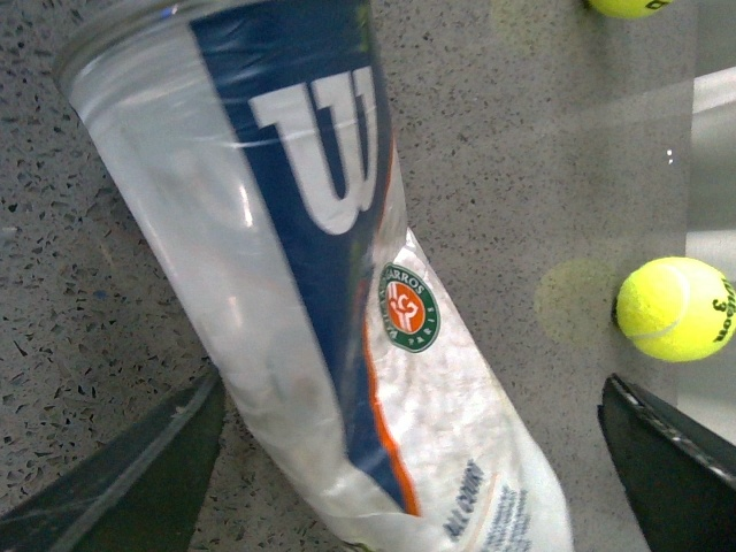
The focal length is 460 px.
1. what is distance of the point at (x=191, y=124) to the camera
~8.1 cm.
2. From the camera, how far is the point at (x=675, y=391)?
~39.3 cm.
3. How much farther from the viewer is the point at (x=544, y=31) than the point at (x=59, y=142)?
~14.0 cm.
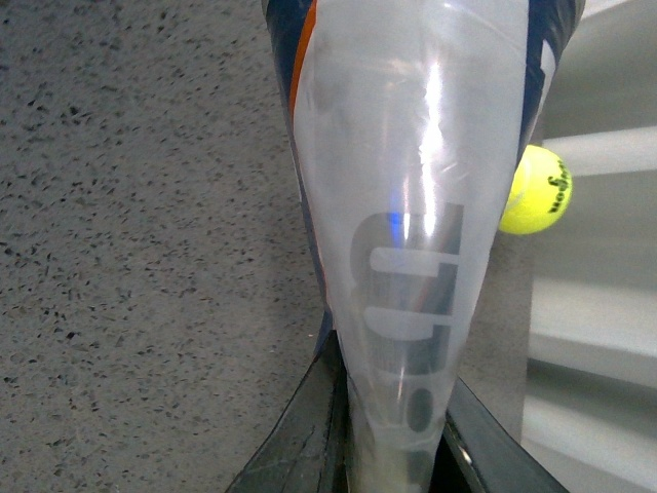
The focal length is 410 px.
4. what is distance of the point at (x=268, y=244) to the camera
~20.4 cm.
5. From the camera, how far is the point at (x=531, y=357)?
~44.7 cm.
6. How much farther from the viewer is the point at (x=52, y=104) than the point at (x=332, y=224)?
~7.2 cm.
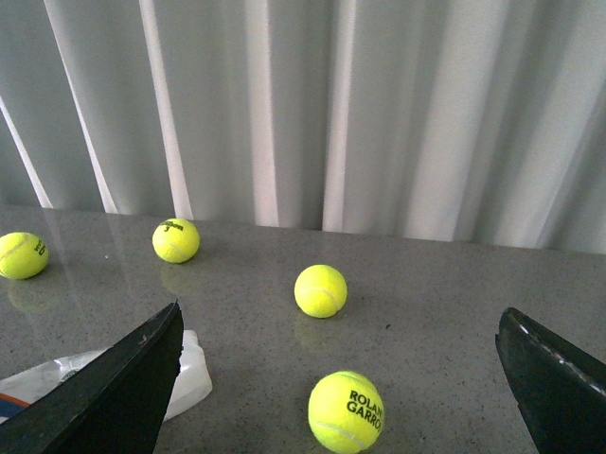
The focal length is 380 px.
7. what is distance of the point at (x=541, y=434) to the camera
~8.4 cm.
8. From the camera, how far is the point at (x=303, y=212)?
~70.0 cm.
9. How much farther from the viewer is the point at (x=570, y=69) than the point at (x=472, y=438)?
~16.2 cm.
